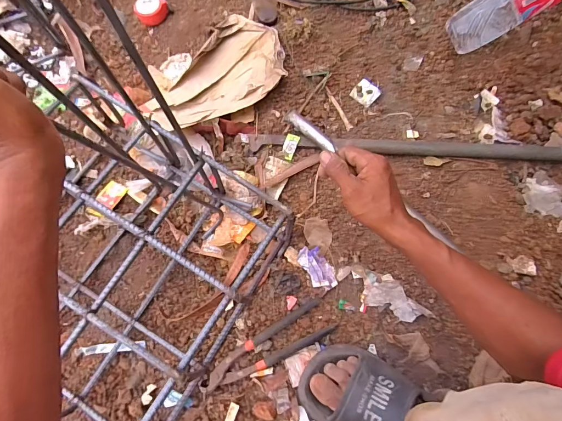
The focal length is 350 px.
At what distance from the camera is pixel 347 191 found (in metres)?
0.38

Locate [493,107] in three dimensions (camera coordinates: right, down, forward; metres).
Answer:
(0.431, -0.209, 0.676)

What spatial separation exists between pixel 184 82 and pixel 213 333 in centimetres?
47.2

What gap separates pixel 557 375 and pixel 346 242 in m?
0.36

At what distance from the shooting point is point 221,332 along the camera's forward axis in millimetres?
573

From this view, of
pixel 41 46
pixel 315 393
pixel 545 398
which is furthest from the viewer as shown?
pixel 41 46

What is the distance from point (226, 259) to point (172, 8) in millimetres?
569

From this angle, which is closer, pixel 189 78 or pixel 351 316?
pixel 351 316

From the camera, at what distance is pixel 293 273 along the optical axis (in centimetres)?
59.5

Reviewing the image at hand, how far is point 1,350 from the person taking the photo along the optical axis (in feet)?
0.70

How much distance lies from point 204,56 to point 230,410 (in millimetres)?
635

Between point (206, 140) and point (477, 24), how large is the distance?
0.58 metres

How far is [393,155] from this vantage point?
2.178ft

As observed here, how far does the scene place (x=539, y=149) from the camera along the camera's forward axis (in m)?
0.62

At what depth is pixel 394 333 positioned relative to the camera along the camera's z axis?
552 millimetres

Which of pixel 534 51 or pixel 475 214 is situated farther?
pixel 534 51

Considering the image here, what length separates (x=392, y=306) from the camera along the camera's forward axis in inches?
22.28

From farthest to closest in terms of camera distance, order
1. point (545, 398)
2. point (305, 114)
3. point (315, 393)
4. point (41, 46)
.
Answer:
point (41, 46)
point (305, 114)
point (315, 393)
point (545, 398)

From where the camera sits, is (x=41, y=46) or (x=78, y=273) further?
(x=41, y=46)

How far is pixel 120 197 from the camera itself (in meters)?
0.65

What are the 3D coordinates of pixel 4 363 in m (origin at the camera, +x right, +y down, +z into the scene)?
(-0.155, 0.085, 0.211)

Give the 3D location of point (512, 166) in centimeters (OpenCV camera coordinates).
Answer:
(43.8, -8.3, 63.4)

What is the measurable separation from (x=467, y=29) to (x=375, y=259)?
50.3cm
